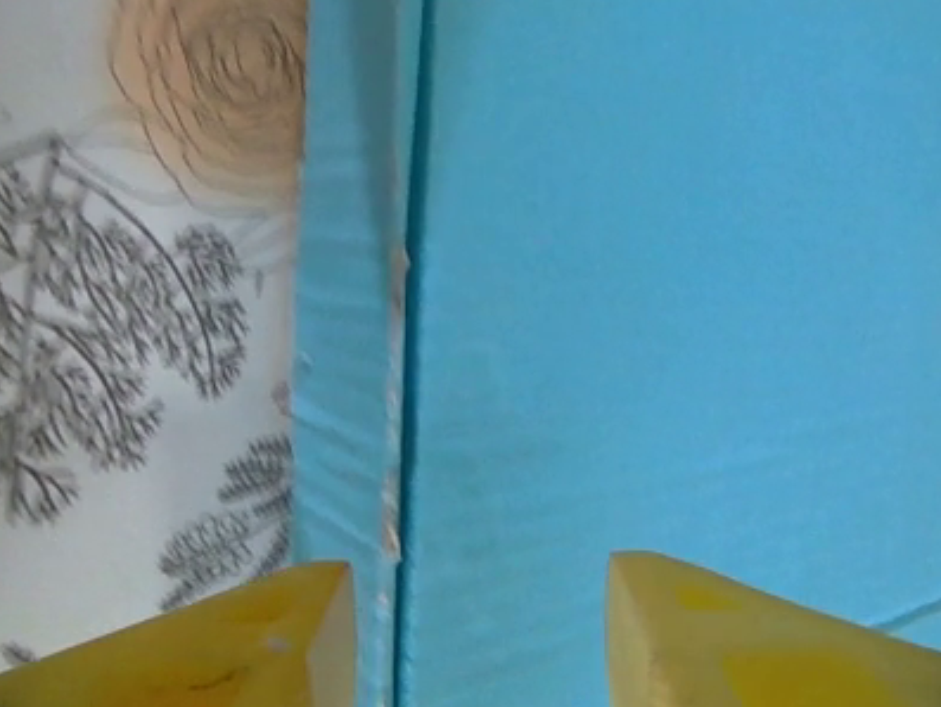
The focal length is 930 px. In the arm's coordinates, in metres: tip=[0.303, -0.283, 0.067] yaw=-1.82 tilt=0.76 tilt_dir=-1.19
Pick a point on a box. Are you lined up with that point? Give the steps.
Box: at (719, 240)
Going straight down, the gripper lands at: (400, 561)
Error right in the image ~ 0.057 m
Error up in the image ~ 0.036 m
Image right, in the arm's axes = (cos(yaw), sin(yaw)) = (cos(-1.82), sin(-1.82)) = (-0.247, -0.969)
Image up, in the arm's axes = (-sin(yaw), cos(yaw)) = (0.969, -0.247)
Move = error right * image right + error up * image up = 0.057 * (-0.247, -0.969) + 0.036 * (0.969, -0.247) = (0.021, -0.064) m
Target = tip + move = (0.303, -0.283) + (0.021, -0.064) = (0.324, -0.347) m
Length of the move = sqrt(0.021**2 + (-0.064)**2) = 0.067 m
Lined up (within 0.02 m)? 0.067 >= 0.02, so no
